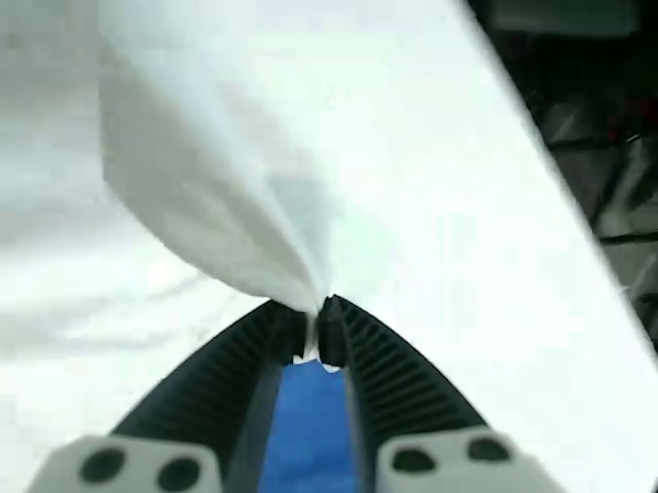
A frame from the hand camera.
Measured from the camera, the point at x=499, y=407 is 36.4 cm away.
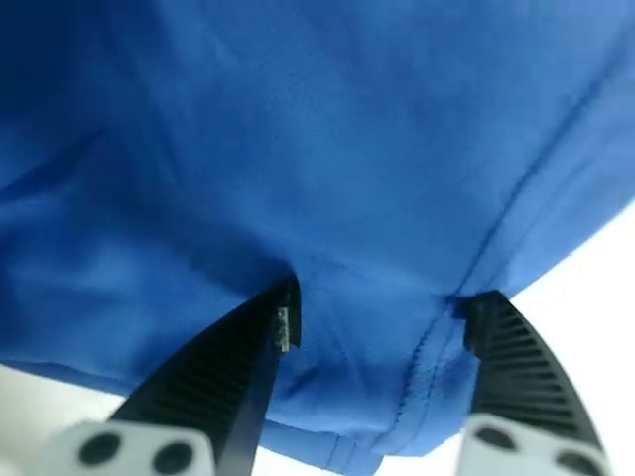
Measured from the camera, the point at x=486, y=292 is 11.8 cm away.
